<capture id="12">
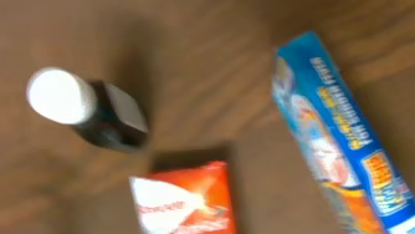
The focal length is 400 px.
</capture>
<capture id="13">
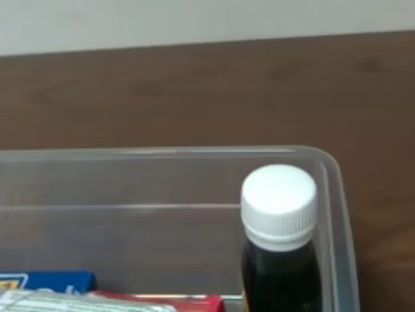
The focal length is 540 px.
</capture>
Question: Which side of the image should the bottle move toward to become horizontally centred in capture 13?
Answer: left

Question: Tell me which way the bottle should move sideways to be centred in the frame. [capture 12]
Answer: right

